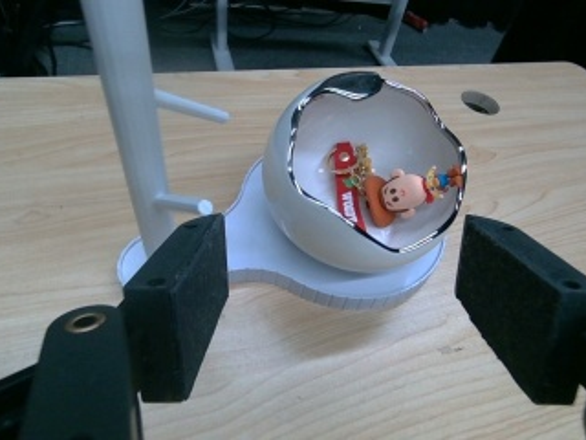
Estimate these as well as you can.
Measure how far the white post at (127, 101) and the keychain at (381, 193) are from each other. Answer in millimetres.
186
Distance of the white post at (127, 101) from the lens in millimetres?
165
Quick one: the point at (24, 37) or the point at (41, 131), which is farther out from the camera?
point at (24, 37)
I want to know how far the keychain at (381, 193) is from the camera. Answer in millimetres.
292
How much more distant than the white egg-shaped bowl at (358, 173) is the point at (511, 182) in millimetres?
86
